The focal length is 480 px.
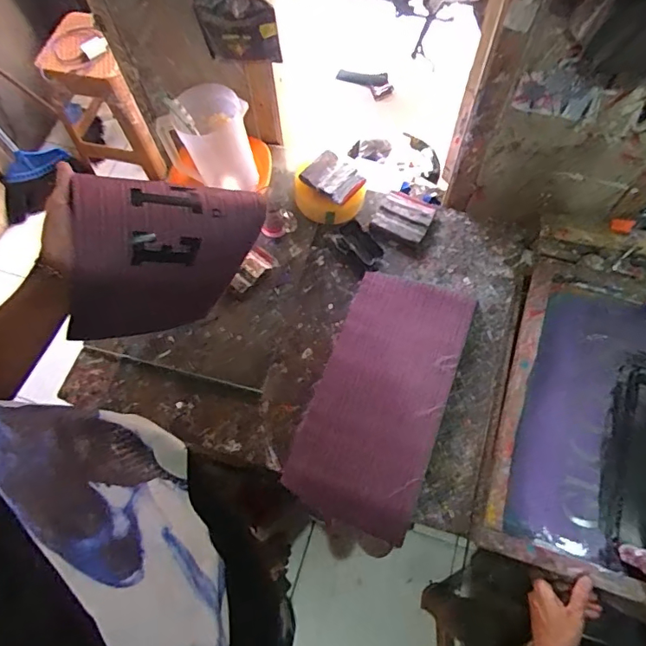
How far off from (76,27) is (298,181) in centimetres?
138.6

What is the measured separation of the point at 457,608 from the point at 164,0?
1.613m

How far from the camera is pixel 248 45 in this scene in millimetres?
925

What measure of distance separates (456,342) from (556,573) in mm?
415

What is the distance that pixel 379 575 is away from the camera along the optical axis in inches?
55.51

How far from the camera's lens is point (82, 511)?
0.298 meters

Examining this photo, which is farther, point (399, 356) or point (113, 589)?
point (399, 356)

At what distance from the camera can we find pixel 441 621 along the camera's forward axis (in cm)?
132.5

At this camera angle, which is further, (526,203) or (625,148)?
(526,203)

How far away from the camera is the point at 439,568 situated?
1.377 m

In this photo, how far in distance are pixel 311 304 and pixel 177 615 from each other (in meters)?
0.749

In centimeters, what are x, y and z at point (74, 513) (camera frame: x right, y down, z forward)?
(-14.9, 11.5, 29.1)

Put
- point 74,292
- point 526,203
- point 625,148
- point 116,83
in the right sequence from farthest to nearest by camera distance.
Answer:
point 116,83 → point 526,203 → point 625,148 → point 74,292

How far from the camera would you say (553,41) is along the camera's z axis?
0.753 metres

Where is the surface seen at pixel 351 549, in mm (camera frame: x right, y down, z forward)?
(79, 633, 1354)

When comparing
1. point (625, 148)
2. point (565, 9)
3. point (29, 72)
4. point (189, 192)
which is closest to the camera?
point (189, 192)

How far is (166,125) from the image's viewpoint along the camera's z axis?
3.119 feet

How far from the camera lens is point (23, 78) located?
1.999 meters

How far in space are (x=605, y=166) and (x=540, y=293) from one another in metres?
0.283

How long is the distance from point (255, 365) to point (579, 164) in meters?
0.756

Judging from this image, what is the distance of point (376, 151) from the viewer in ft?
5.264

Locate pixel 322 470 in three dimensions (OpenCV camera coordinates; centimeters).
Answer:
(-0.1, 25.8, 84.7)

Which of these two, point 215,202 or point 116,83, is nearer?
point 215,202
